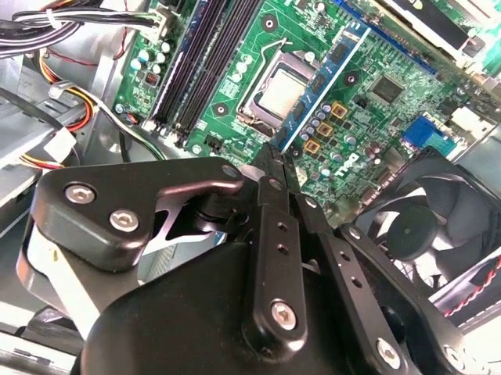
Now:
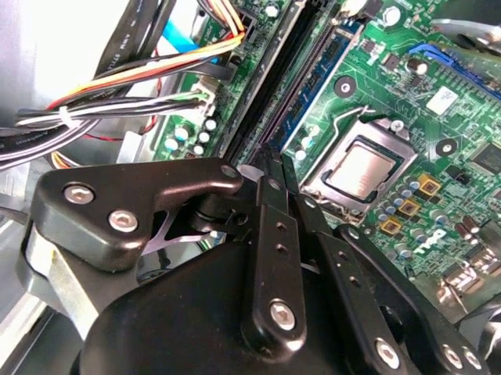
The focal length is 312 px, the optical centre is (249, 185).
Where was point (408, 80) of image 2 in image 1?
[316, 20]
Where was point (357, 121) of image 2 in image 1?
[279, 51]
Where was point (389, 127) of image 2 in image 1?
[304, 58]
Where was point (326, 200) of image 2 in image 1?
[259, 121]
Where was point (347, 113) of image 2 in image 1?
[271, 44]
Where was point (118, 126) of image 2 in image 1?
[95, 54]
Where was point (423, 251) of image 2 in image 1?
[343, 174]
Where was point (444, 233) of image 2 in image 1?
[357, 157]
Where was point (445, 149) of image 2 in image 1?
[349, 80]
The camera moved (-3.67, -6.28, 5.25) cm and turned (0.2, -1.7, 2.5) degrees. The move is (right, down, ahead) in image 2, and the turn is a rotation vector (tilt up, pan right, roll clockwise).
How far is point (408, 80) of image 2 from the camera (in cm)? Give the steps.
Same point in image 1: (316, 20)
Lens distortion: small
With the camera's turn undone = (316, 20) rotated by (-0.2, 1.7, -2.5) degrees = (318, 17)
Parallax in x = 318 - 408 = -90 px
Pixels from centre = 318 - 249 = 69 px
Depth = (focal length * move right - pixels from centre * move ahead) / parallax = (312 * (-3.67) - 69 * 5.25) / (-90) = (-1145.04 - 362.25) / (-90) = -1507.29 / (-90) = 16.7 cm
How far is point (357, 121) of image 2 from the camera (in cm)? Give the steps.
Same point in image 1: (279, 51)
Lens distortion: small
With the camera's turn undone = (279, 51) rotated by (-0.2, 1.7, -2.5) degrees = (282, 51)
Parallax in x = 282 - 357 = -75 px
Pixels from centre = 282 - 249 = 33 px
Depth = (focal length * move right - pixels from centre * move ahead) / parallax = (312 * (-3.67) - 33 * 5.25) / (-75) = (-1145.04 - 173.25) / (-75) = -1318.29 / (-75) = 17.6 cm
